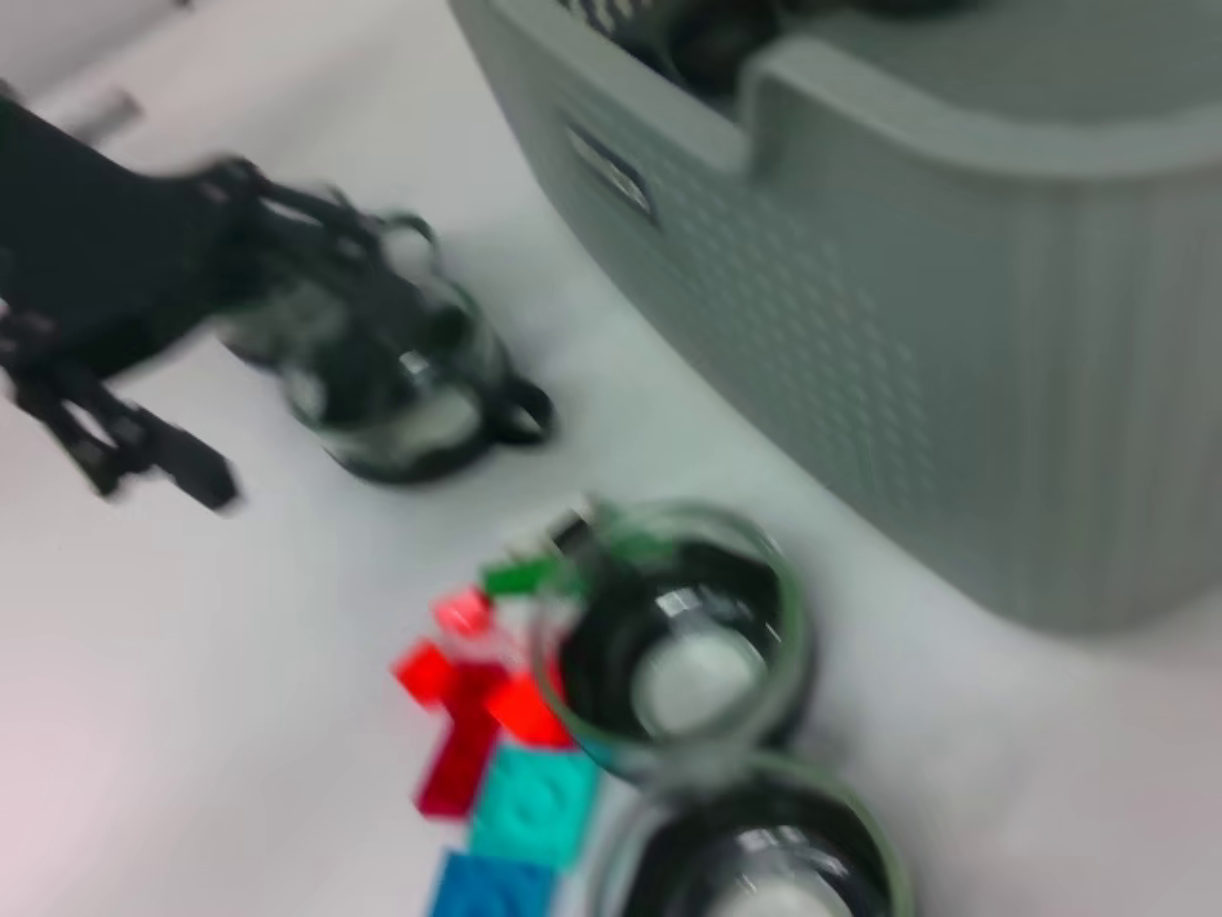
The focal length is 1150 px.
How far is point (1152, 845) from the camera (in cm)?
28.3
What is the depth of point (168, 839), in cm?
37.1
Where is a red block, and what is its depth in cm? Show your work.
Position in the image: (447, 793)
Opposite edges: (436, 817), (488, 714)
Span in the image = sqrt((488 - 436)^2 + (817 - 714)^2) = 115 px
Real span: about 3.2 cm
Depth = focal length * real span / span in the image = 1150 * 3.2 / 115 = 32.0 cm
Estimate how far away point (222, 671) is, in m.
0.404
